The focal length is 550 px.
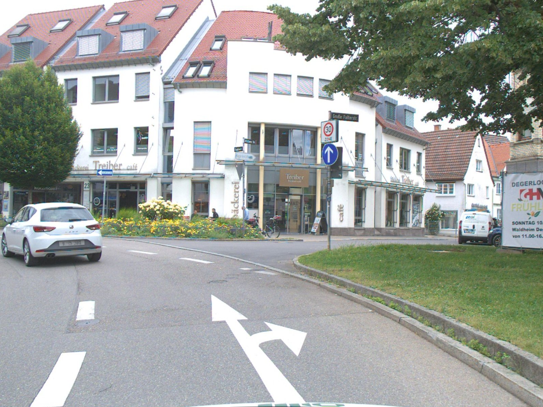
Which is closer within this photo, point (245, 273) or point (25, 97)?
point (245, 273)

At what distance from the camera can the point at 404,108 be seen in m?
41.9

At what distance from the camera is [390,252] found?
13.6m

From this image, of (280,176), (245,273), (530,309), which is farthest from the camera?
(280,176)

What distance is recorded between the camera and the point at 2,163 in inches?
1140

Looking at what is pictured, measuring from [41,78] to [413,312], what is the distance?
29.2 metres

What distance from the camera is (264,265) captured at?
514 inches

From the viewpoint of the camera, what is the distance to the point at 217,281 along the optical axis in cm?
1074

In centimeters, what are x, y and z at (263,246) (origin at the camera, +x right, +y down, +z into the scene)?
(-28, 149, 1981)

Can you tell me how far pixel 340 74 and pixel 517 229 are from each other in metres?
6.55

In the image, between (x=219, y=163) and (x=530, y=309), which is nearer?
(x=530, y=309)

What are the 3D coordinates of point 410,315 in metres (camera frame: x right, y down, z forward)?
(1.81, 1.39, 7.14)

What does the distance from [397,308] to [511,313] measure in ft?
5.14

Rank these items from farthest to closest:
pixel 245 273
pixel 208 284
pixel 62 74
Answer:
pixel 62 74 > pixel 245 273 > pixel 208 284

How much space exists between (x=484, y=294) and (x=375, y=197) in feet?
101

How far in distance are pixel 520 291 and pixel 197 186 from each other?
29.3 meters

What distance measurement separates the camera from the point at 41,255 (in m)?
12.4

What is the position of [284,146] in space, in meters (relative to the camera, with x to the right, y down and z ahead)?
(0.90, -3.79, 38.13)

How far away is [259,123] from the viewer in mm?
32364

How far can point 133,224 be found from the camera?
23.1 meters

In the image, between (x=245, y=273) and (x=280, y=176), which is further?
(x=280, y=176)

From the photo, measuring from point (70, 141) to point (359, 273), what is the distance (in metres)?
24.9

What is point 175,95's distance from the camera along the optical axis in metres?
33.0
